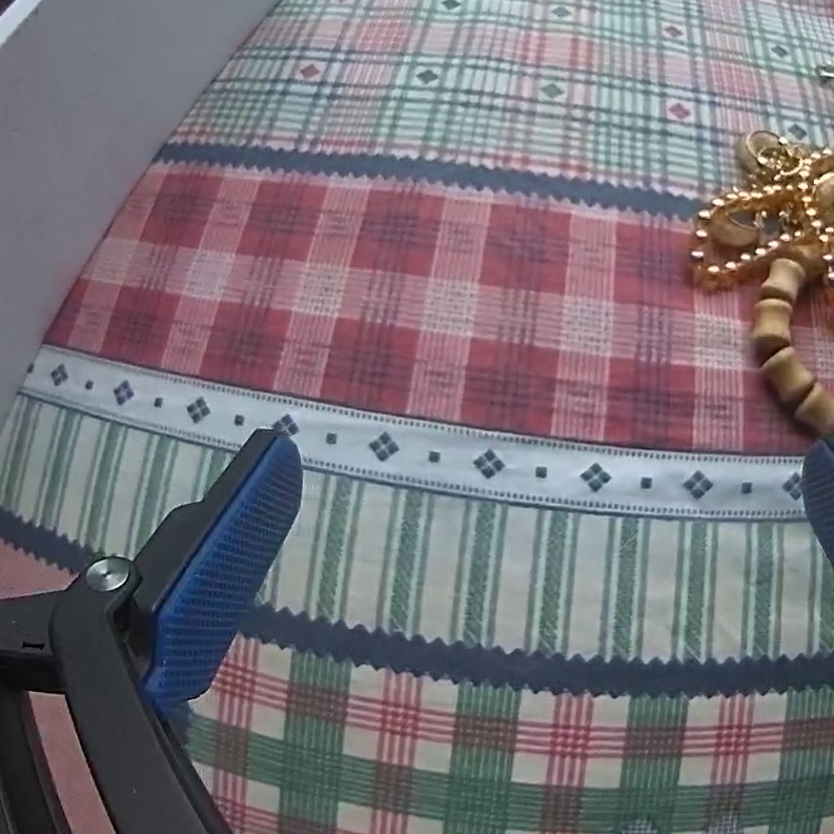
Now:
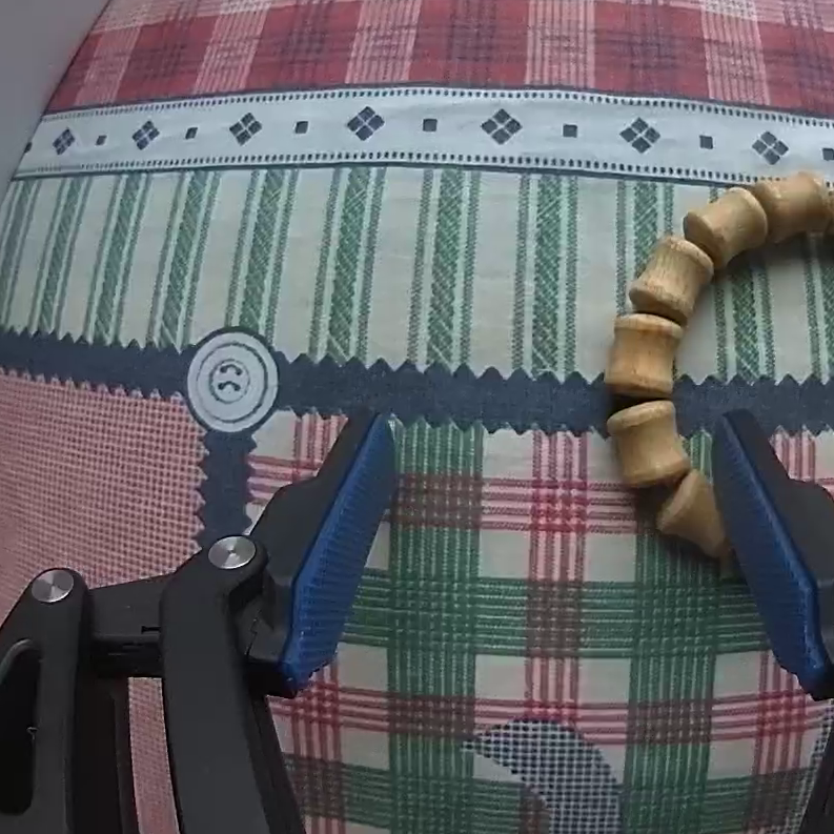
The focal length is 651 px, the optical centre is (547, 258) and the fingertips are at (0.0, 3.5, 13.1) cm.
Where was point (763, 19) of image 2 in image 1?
[615, 355]
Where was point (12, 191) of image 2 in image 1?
[18, 403]
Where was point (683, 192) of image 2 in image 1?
[515, 512]
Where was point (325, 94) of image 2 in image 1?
[258, 395]
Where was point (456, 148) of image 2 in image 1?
[349, 461]
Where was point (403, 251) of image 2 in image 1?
[304, 535]
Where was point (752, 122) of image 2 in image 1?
[584, 455]
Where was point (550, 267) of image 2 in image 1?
[407, 560]
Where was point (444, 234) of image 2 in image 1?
[334, 526]
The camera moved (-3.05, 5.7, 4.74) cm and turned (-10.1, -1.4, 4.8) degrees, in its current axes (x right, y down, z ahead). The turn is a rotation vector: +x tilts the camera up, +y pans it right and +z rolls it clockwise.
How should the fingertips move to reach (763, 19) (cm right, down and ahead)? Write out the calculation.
In image 1: (615, 355)
Lens distortion: too large to triangulate
Depth by eye ≈ 16.0 cm
Right of the camera ≈ 5.8 cm
Down from the camera ≈ -6.4 cm
Offset = (right, down, depth) - fingertips = (5.8, -6.4, 16.0) - (0.0, 3.5, 13.1) = (5.8, -9.9, 2.9) cm
Would the fingertips close on that exact spot? no
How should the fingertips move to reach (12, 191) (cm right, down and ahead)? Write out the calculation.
In image 1: (18, 403)
Lens distortion: too large to triangulate
Depth by eye ≈ 14.2 cm
Right of the camera ≈ -15.7 cm
Down from the camera ≈ -1.9 cm
Offset = (right, down, depth) - fingertips = (-15.7, -1.9, 14.2) - (0.0, 3.5, 13.1) = (-15.7, -5.4, 1.1) cm
Would the fingertips close on that exact spot? no
